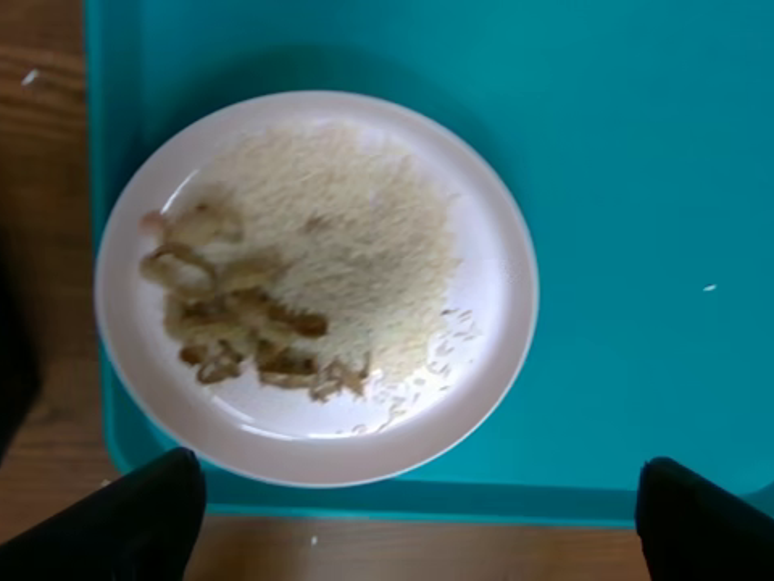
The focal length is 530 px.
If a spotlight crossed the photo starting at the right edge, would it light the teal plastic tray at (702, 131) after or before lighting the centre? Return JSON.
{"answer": "before"}

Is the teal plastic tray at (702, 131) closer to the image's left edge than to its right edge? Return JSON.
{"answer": "no"}

